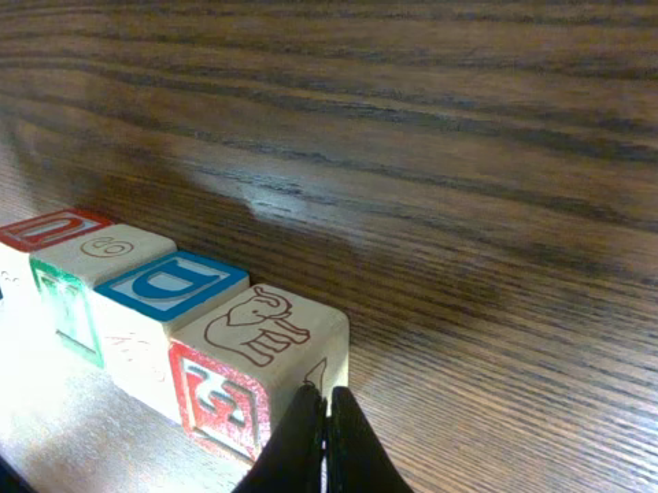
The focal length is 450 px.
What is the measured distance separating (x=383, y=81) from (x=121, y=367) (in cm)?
9.3

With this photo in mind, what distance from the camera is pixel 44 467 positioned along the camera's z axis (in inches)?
12.49

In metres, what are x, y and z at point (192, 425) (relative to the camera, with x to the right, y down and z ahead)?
(-0.031, 0.041, 0.102)

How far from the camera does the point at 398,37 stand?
0.078 meters

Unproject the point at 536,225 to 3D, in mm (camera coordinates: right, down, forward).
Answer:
(35, -4, 76)

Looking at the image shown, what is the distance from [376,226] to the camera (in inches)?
3.68

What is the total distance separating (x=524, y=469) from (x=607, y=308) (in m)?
0.042

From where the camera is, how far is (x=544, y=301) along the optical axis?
80mm

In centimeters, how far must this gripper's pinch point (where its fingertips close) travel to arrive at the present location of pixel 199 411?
2.8

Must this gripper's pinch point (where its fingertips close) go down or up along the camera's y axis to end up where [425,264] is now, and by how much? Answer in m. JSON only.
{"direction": "up", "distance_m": 0.031}

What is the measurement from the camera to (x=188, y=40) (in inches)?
4.10

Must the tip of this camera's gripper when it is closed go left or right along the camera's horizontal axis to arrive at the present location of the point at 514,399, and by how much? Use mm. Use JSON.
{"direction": "right", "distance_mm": 39}

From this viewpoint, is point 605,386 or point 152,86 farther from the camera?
point 152,86

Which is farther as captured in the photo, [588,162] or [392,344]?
[392,344]

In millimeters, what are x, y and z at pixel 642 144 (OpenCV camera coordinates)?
(45, -15, 64)

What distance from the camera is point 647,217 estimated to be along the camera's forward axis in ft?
0.219

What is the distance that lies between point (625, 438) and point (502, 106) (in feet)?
0.207

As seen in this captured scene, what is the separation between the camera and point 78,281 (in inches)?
4.35

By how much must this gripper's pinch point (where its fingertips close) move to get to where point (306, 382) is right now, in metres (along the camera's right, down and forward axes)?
(-0.003, -0.006, 0.000)

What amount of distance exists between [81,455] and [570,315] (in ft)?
0.930

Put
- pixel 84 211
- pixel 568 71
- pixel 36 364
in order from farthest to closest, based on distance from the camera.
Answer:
pixel 36 364
pixel 84 211
pixel 568 71

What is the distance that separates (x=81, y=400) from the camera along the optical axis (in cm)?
22.8

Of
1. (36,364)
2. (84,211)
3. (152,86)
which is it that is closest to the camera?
(152,86)

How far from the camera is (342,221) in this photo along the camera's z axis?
98 mm

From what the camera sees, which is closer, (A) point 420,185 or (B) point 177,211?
(A) point 420,185

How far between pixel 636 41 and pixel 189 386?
0.100m
